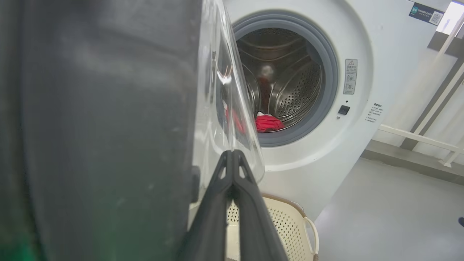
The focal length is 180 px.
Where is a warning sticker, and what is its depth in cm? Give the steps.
Location: (350, 62)
Opposite edges: (349, 94), (351, 59)
Apparent size = √((351 − 349)² + (94 − 59)²) = 35 px
Physical size ≈ 8.0 cm
Depth = focal length × physical size ÷ apparent size = 180 × 8.0 ÷ 35 = 41.1 cm
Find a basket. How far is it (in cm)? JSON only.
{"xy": [290, 220], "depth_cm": 55.4}
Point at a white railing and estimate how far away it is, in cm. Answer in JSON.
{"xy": [419, 138], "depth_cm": 121.4}
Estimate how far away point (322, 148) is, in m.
0.482
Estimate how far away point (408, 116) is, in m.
1.204
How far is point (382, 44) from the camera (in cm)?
34.9
